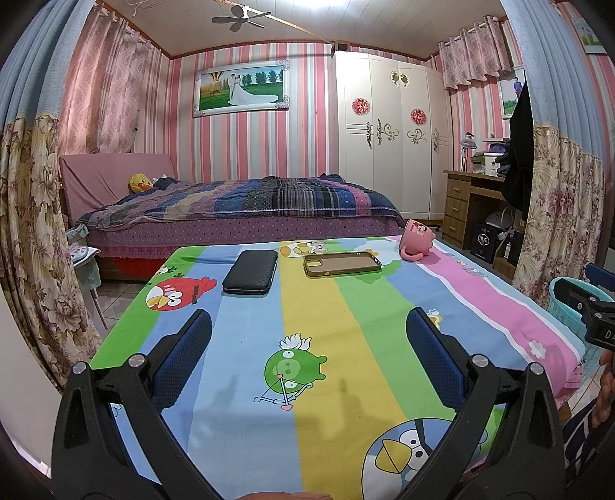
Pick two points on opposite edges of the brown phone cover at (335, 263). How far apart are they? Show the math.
Real size: about 15.8 cm
Edges: (303, 266), (378, 260)
Size in pixels = sqrt((378 - 303)^2 + (266 - 260)^2) = 75 px
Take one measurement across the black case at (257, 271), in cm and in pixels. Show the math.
Real size: about 8.3 cm
Edges: (229, 271), (274, 272)
Size in pixels = sqrt((274 - 229)^2 + (272 - 271)^2) = 45 px
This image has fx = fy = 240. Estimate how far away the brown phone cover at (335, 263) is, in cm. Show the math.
Distance = focal length * real size / size in pixels = 240 * 15.8 / 75 = 50.6 cm
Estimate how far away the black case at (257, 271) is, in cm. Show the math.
Distance = focal length * real size / size in pixels = 240 * 8.3 / 45 = 44.3 cm
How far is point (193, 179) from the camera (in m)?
2.982
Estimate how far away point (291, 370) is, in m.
0.226
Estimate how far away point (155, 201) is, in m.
1.429
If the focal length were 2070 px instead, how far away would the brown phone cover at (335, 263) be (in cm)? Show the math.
Distance = focal length * real size / size in pixels = 2070 * 15.8 / 75 = 436.1 cm
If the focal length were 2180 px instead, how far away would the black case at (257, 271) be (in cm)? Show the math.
Distance = focal length * real size / size in pixels = 2180 * 8.3 / 45 = 402.1 cm
